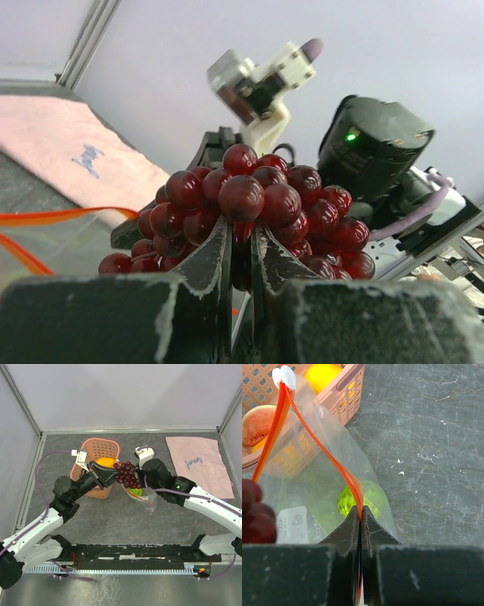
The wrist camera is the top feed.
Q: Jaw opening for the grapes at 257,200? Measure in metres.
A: I'd put it at 0.019 m.
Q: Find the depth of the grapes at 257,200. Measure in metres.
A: Roughly 0.120 m.
